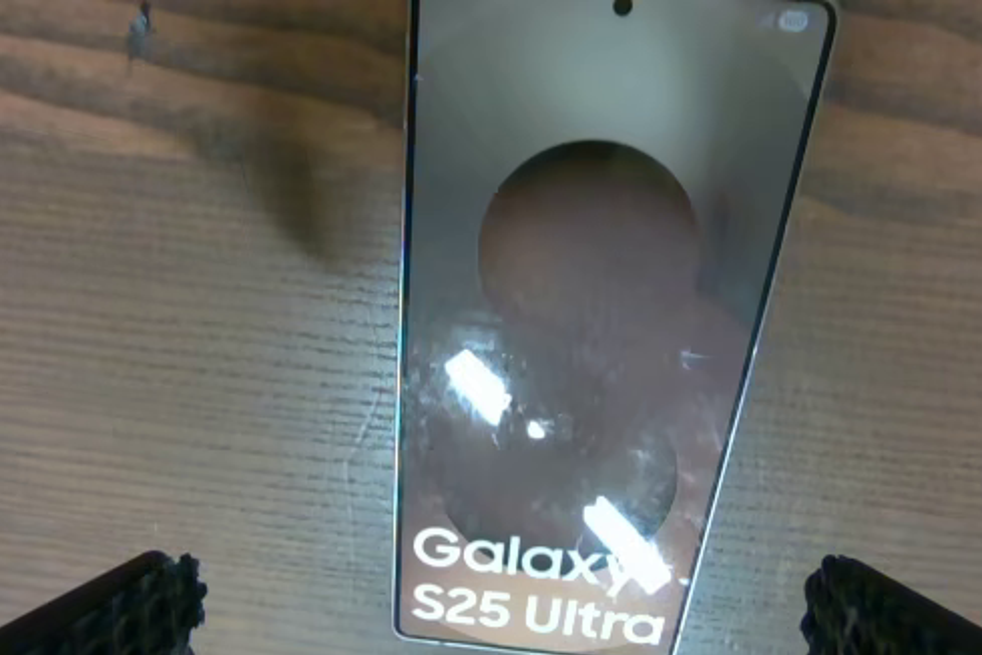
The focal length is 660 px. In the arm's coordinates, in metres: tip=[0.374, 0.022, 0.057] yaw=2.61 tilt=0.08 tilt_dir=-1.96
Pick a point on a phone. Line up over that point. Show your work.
Phone: pixel (611, 113)
Spot straight below the gripper: (503, 417)
Error right in the image ≈ 0.021 m
Error up in the image ≈ 0.066 m
Image right, in the arm's axes = (cos(yaw), sin(yaw)) = (cos(2.61), sin(2.61)) = (-0.862, 0.507)
Image up, in the arm's axes = (-sin(yaw), cos(yaw)) = (-0.507, -0.862)
Move = error right · image right + error up · image up = 0.021 · (-0.862, 0.507) + 0.066 · (-0.507, -0.862) = (-0.052, -0.046) m
Target = tip + move = (0.374, 0.022) + (-0.052, -0.046) = (0.322, -0.024) m
Distance to move = √((-0.052)² + (-0.046)²) = 0.069 m
Already lined up (within 0.02 m)? 0.069 ≥ 0.02, so no
